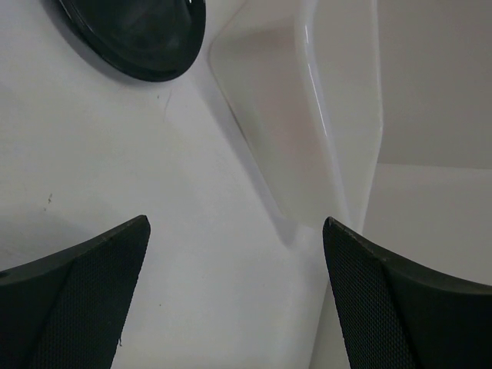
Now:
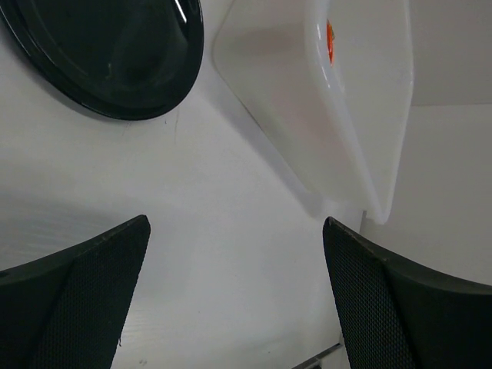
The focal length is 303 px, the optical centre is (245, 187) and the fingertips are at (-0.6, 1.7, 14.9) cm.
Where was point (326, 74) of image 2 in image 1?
[311, 71]
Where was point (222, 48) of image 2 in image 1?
[219, 49]
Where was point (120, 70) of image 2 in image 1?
[130, 28]
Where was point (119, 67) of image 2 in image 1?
[131, 26]
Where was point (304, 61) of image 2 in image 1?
[292, 58]
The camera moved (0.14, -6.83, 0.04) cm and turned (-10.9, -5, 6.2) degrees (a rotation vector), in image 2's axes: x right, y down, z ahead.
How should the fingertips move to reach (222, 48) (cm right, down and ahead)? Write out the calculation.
Match in image 1: (219, 49)
Lens distortion: small
Without the rotation = (219, 49) rotated by (10.9, 5, -6.2) degrees = (224, -24)
Shift in y = -24 − 48 = -72 px
Pixels from centre = -24 − 187 = -211 px
Depth = (focal length × move down − pixels from centre × move ahead) ÷ shift = (303 × (-6.83) − (-211) × 0.04) ÷ (-72) = (-2069.49 − (-8.44)) ÷ (-72) = -2061.05 ÷ (-72) = 28.6 cm
Right of the camera = (x − centre x) × depth ÷ focal length = (222 − 245) × 28.6 ÷ 303 = -2.2 cm
Down from the camera = (y − centre y) × depth ÷ focal length = (48 − 187) × 28.6 ÷ 303 = -13.1 cm
Offset = (right, down, depth) − fingertips = (-2.2, -13.1, 28.6) − (-0.6, 1.7, 14.9) = (-1.6, -14.8, 13.7) cm
If I closed now, would that point be between the fingertips? no
